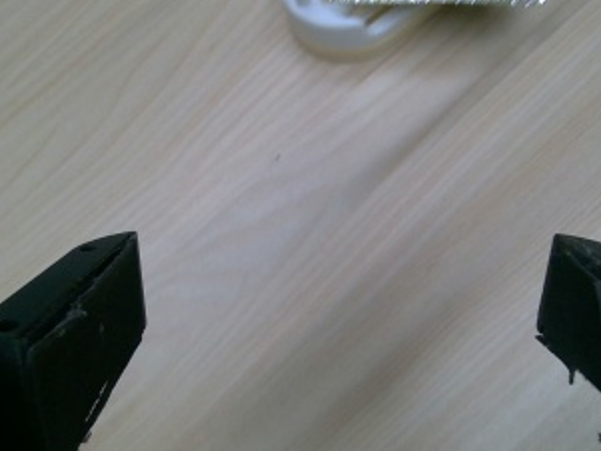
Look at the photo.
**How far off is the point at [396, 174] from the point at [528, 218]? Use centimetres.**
6 cm

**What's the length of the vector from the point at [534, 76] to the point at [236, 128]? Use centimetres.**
15 cm

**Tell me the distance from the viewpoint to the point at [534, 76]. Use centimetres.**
21 cm

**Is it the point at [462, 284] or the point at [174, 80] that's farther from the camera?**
the point at [174, 80]

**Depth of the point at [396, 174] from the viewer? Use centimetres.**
21 cm

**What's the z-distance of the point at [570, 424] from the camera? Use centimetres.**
17 cm

